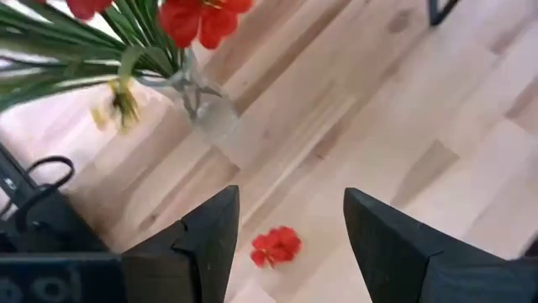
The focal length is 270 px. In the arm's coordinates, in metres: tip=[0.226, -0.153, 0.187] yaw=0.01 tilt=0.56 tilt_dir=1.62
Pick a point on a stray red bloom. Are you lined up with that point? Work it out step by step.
Stray red bloom: at (277, 245)
Where the gripper would land: (284, 208)
Offset right in the image ~ -0.007 m
Offset up in the image ~ -0.037 m
Image right, in the arm's axes = (cos(yaw), sin(yaw)) = (cos(0.01), sin(0.01)) = (1.000, 0.010)
Image up, in the arm's axes = (-sin(yaw), cos(yaw)) = (-0.010, 1.000)
Move = offset right * image right + offset up * image up = -0.007 * (1.000, 0.010) + (-0.037) * (-0.010, 1.000) = (-0.007, -0.037) m
Goal = tip + move = (0.226, -0.153) + (-0.007, -0.037) = (0.219, -0.190) m
Distance to move = sqrt((-0.007)**2 + (-0.037)**2) = 0.038 m
Lined up (within 0.02 m)? 0.038 >= 0.02, so no
